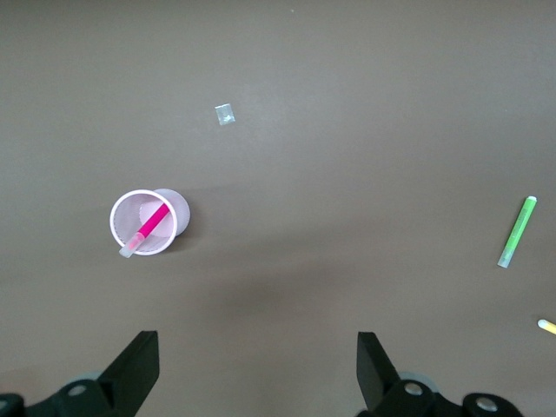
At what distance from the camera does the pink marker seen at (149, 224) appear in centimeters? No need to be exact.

~48 cm

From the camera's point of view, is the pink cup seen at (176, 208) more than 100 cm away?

no

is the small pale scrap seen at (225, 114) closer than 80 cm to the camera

yes

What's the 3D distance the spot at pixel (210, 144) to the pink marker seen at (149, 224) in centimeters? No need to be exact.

~16 cm

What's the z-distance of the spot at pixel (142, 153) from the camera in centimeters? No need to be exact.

~53 cm

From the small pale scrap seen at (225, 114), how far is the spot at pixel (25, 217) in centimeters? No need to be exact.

~36 cm

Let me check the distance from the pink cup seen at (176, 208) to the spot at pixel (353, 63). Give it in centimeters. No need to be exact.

~35 cm

